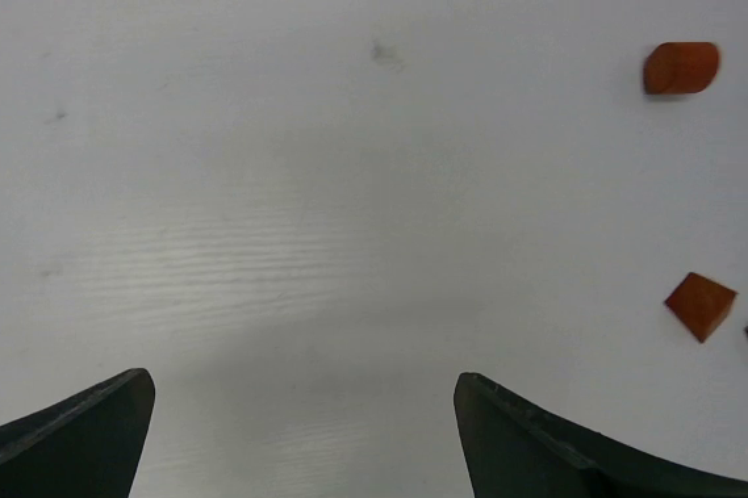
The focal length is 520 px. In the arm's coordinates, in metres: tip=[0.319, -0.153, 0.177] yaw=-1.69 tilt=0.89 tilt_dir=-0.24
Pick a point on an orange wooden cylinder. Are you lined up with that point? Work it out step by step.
Orange wooden cylinder: pixel (678, 66)
Going straight down, the gripper lands at: (273, 352)
Offset right in the picture ≈ 0.238 m
Offset up in the picture ≈ 0.172 m
Picture right, in the arm's axes = (cos(yaw), sin(yaw)) = (cos(-1.69), sin(-1.69)) = (-0.119, -0.993)
Picture up, in the arm's axes = (-sin(yaw), cos(yaw)) = (0.993, -0.119)
Move = offset right × picture right + offset up × picture up = 0.238 × (-0.119, -0.993) + 0.172 × (0.993, -0.119) = (0.142, -0.257) m
Goal = tip + move = (0.319, -0.153) + (0.142, -0.257) = (0.461, -0.410) m
Distance to move = √(0.142² + (-0.257)²) = 0.294 m
Lined up (within 0.02 m)? 0.294 ≥ 0.02, so no
